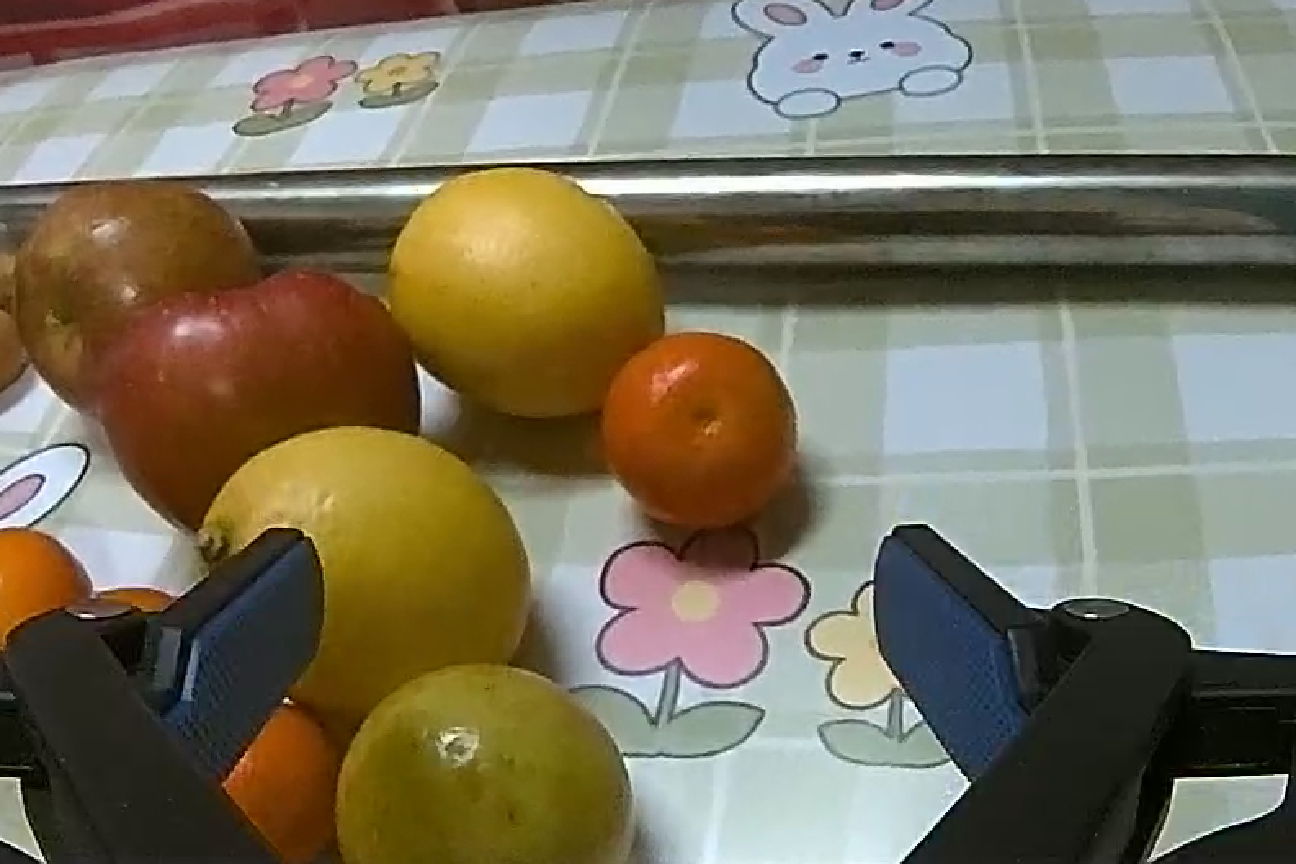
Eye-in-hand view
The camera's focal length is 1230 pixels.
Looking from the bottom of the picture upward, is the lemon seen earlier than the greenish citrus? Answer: No.
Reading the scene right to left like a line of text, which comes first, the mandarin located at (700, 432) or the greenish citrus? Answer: The mandarin.
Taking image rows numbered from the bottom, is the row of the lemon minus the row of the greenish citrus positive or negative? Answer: Positive.
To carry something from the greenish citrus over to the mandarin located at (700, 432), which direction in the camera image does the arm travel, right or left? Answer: Right.
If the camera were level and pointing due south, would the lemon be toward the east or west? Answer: East.
